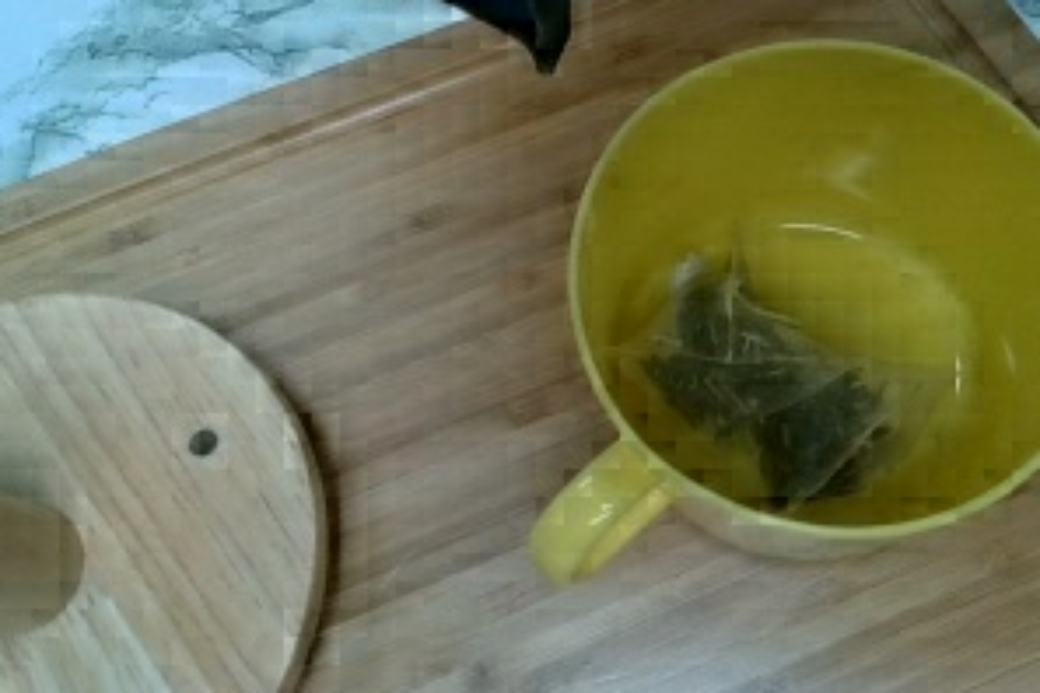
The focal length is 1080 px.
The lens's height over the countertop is 302 millimeters.
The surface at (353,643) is 18 millimeters above the countertop.
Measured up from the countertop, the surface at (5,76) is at 0 millimeters.
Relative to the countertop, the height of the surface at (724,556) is 17 millimeters.
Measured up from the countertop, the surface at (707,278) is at 39 millimeters.
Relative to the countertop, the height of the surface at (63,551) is 51 millimeters.
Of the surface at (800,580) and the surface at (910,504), the surface at (800,580) is lower.
